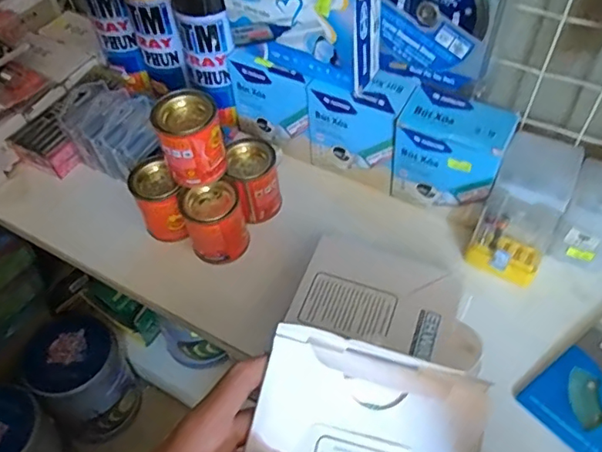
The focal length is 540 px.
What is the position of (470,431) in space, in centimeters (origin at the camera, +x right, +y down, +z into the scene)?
(9.7, 11.8, 31.1)

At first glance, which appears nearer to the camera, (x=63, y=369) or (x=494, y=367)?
(x=494, y=367)

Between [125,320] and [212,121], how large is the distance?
0.432m

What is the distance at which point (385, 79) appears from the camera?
1.652ft

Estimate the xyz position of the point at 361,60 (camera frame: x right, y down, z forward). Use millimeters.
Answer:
(52, -142, 467)

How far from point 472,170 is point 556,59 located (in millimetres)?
123

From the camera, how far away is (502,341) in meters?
0.463

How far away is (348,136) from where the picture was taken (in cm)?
53.3

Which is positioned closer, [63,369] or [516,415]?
[516,415]

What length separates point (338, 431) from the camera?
1.032 feet

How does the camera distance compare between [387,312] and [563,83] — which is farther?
[563,83]

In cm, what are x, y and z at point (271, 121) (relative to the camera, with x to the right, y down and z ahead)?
(-3.1, -11.1, 57.7)

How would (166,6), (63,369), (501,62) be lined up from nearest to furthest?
(501,62)
(166,6)
(63,369)

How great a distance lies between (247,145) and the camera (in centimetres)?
52.7

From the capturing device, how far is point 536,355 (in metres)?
0.453

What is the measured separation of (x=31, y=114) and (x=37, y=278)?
198 millimetres

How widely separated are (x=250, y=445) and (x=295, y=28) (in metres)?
0.341

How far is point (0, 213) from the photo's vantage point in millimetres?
588

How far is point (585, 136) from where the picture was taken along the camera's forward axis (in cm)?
49.6

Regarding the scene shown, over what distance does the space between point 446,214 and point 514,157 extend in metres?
0.090

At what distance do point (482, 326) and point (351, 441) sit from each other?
0.673 ft

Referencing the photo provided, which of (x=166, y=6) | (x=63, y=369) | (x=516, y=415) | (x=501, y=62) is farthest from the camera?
(x=63, y=369)

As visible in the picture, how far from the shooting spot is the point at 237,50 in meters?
0.543
